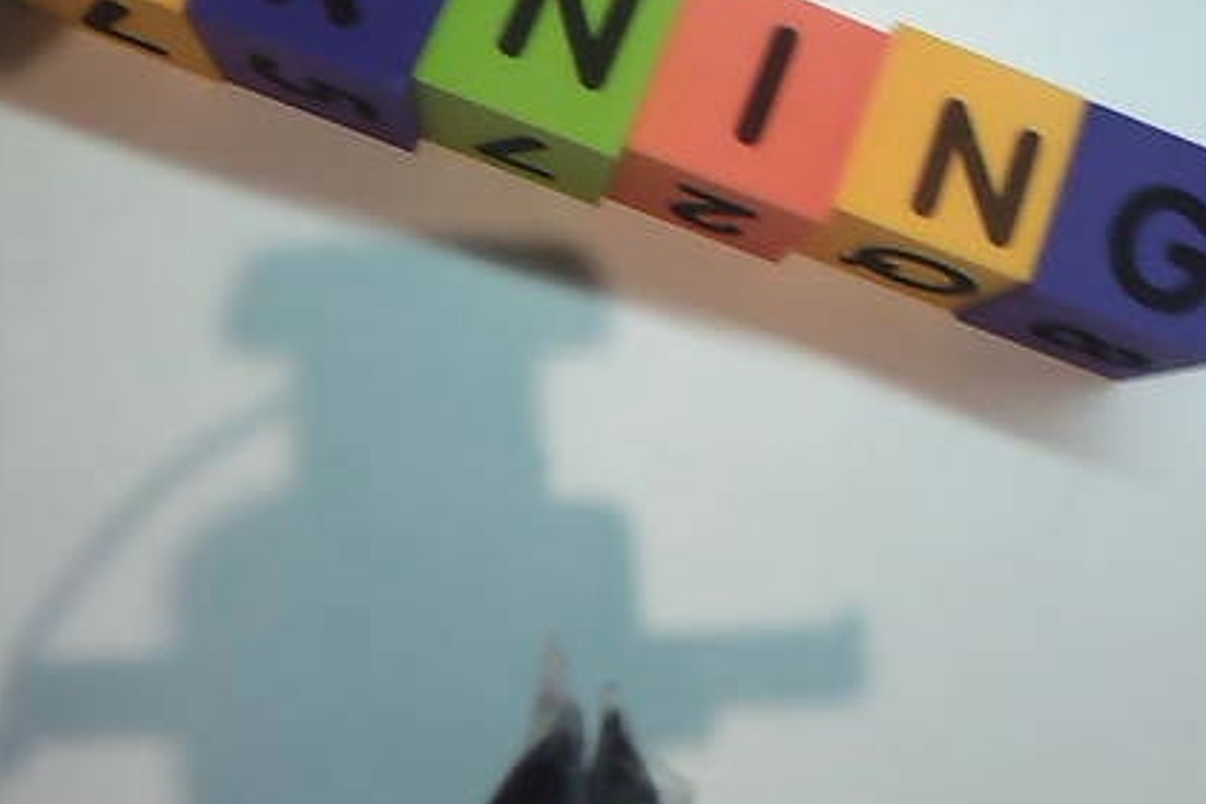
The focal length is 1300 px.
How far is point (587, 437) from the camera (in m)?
0.328
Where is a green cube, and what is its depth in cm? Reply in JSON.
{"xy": [549, 38], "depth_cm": 27.4}
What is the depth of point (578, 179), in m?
0.310
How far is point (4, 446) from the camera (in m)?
0.305
